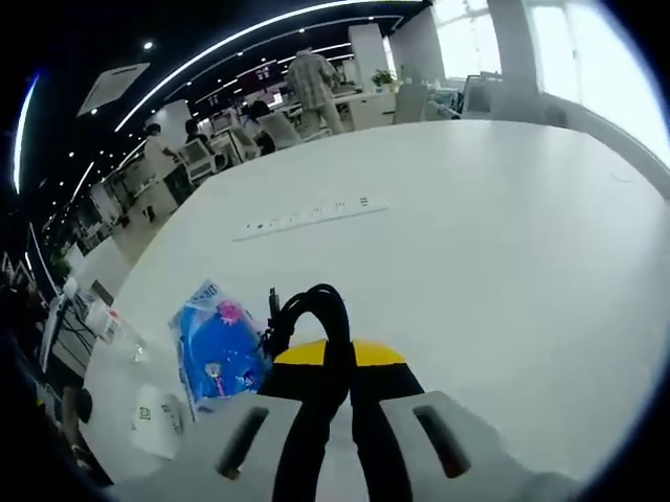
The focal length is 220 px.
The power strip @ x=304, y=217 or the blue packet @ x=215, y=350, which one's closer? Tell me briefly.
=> The blue packet sits closer.
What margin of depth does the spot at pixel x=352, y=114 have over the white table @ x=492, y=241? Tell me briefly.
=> Roughly 231 centimetres farther from the camera.
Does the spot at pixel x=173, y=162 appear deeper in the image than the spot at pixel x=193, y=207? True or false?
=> True
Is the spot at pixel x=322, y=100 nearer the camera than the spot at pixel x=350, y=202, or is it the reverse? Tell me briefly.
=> Pretty sure it's the spot at pixel x=350, y=202.
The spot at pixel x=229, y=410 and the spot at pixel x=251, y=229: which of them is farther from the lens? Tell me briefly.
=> The spot at pixel x=251, y=229 is deeper.
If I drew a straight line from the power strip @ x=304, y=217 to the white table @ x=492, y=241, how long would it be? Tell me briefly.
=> My estimate is 31 centimetres.
